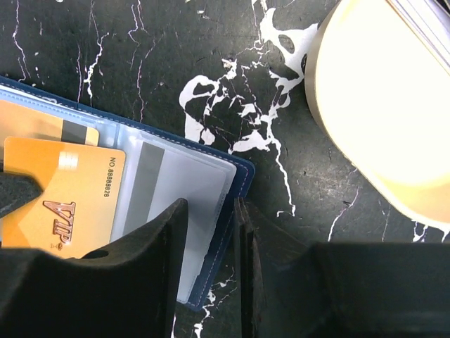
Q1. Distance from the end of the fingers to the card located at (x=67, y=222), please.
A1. 8.1cm

